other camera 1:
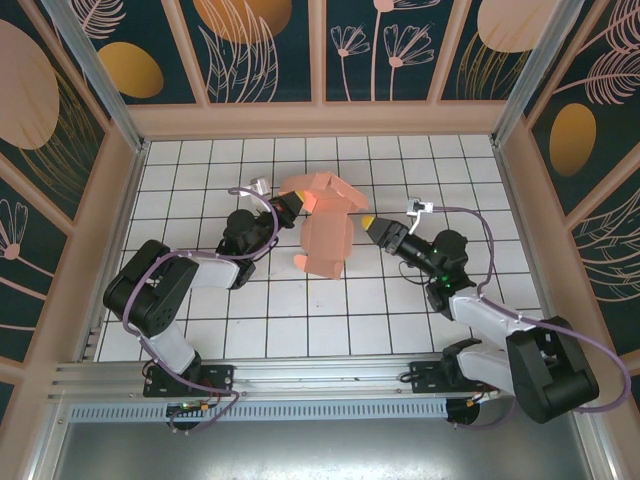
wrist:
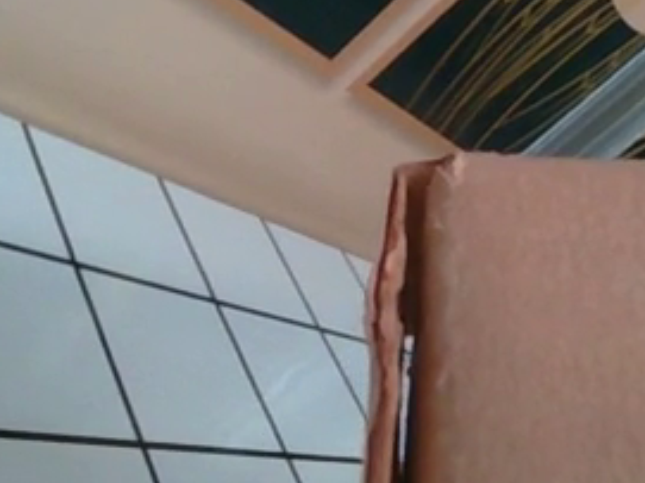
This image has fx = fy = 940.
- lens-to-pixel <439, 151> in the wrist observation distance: 29.6 in
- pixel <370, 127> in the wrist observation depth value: 27.2 in
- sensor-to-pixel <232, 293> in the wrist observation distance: 21.7 in
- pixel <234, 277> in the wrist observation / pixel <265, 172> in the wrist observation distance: 4.9 in
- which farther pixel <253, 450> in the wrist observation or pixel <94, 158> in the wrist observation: Pixel <94, 158> in the wrist observation
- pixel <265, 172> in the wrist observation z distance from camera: 26.3 in
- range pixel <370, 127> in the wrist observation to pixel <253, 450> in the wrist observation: 12.0 in
